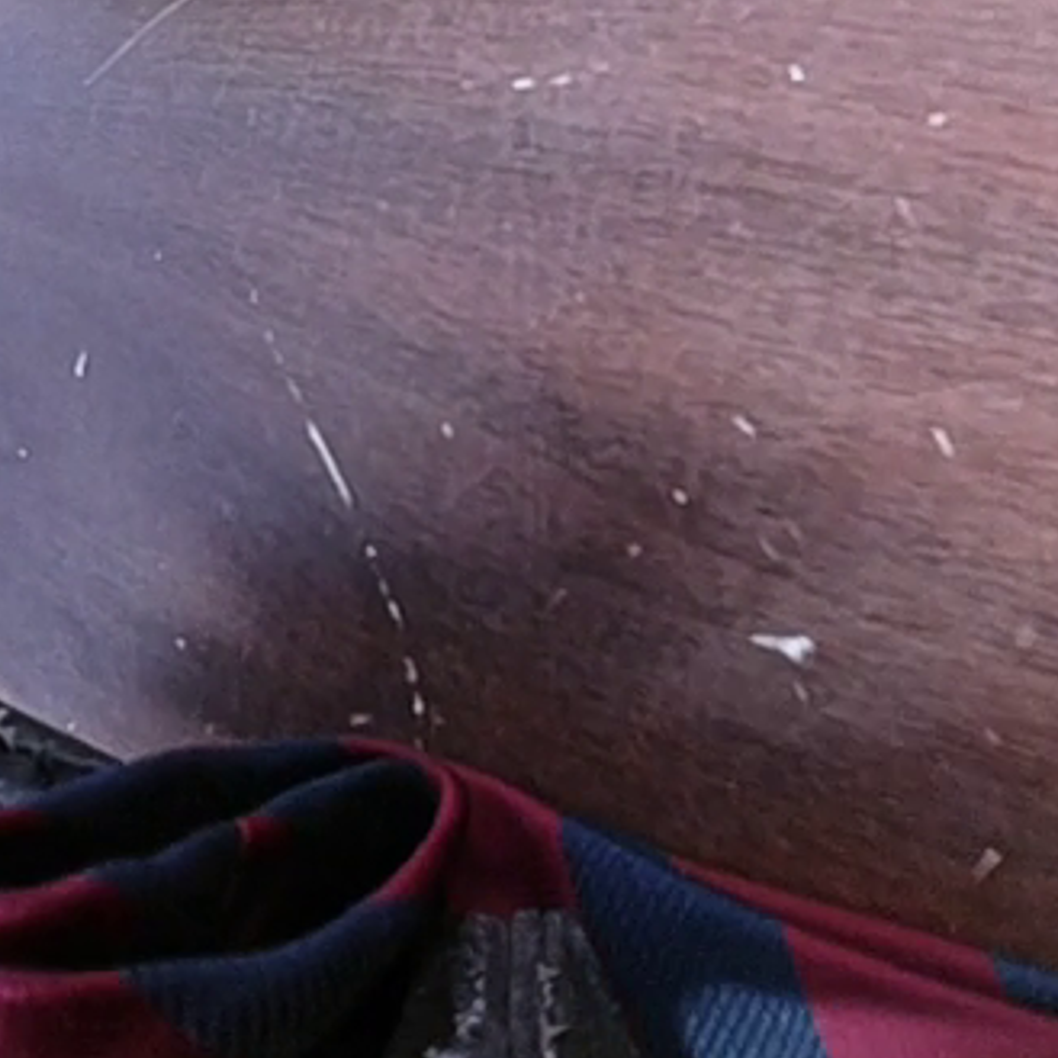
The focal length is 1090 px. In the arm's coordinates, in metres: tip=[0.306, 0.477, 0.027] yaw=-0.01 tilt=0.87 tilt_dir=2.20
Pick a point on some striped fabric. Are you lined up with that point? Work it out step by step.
Striped fabric: at (40, 1008)
Where the gripper would land if it went straight down: (511, 960)
Error right in the picture: about 0.002 m
Error up in the picture: about 0.007 m (as if seen from straight overhead; perspective puts the point's pixel below the landing spot)
Picture right, in the arm's axes = (cos(yaw), sin(yaw)) = (cos(-0.01), sin(-0.01)) = (1.000, -0.010)
Picture up, in the arm's axes = (-sin(yaw), cos(yaw)) = (0.010, 1.000)
Move = error right * picture right + error up * picture up = 0.002 * (1.000, -0.010) + 0.007 * (0.010, 1.000) = (0.002, 0.007) m
Target = tip + move = (0.306, 0.477) + (0.002, 0.007) = (0.308, 0.484) m
Distance to move = sqrt(0.002^2 + 0.007^2) = 0.007 m
Lined up (within 0.02 m)? 0.007 < 0.02, so yes
